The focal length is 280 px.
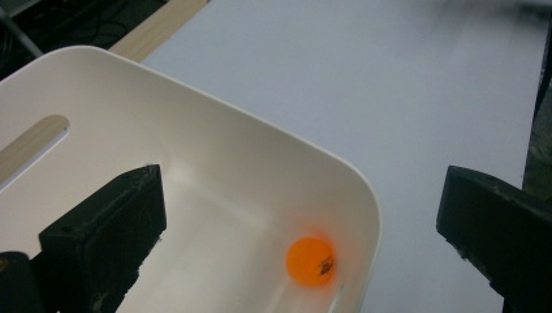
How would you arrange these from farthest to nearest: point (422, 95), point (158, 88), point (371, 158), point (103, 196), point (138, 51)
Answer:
1. point (138, 51)
2. point (422, 95)
3. point (371, 158)
4. point (158, 88)
5. point (103, 196)

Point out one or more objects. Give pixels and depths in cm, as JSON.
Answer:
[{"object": "orange ball", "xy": [311, 261], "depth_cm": 25.0}, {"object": "white bin", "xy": [215, 123], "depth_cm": 20.0}]

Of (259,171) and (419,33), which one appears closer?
(259,171)

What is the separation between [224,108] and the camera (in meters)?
0.177

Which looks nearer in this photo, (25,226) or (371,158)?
(25,226)

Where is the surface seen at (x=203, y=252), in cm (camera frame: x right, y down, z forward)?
(-7.1, 9.3, 27.5)

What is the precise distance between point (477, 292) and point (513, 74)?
0.296 meters

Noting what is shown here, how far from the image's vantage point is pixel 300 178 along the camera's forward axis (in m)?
0.191

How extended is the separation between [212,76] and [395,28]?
29.0cm

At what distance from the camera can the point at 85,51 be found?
0.208 metres

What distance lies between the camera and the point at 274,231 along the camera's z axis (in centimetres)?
27.8

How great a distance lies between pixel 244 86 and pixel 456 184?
0.343 m

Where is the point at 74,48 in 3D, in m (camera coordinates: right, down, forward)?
(-0.149, -0.080, 0.207)

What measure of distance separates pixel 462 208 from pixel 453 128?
30.7 cm

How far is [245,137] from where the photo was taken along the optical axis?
7.50 inches

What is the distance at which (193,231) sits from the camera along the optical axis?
28.6 cm

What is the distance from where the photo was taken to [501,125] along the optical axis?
33.4cm

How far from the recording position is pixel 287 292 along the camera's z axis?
252 mm
